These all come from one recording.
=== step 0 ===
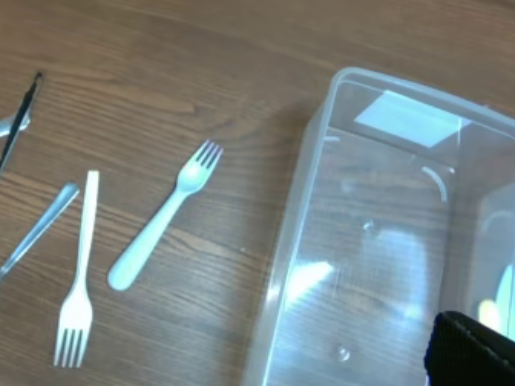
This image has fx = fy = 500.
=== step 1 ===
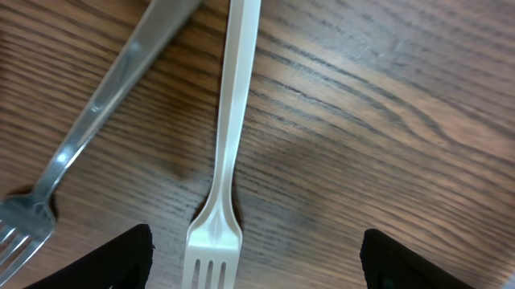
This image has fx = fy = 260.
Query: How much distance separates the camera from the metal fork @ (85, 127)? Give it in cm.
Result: ~10.7 cm
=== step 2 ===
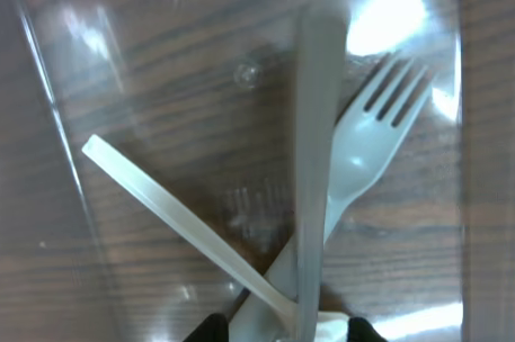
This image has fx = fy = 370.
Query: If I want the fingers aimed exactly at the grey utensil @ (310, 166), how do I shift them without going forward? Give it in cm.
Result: right: 0.9 cm / up: 2.1 cm
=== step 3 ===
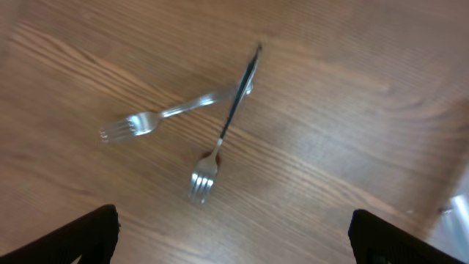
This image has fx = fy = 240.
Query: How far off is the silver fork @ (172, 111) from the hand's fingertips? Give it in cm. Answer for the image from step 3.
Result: ~22.6 cm
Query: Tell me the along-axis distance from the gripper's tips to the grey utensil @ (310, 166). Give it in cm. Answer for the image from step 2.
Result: ~6.4 cm
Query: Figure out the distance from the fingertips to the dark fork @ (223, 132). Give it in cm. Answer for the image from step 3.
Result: ~20.1 cm
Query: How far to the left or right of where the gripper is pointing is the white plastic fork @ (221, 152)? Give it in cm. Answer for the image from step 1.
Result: left: 1.5 cm
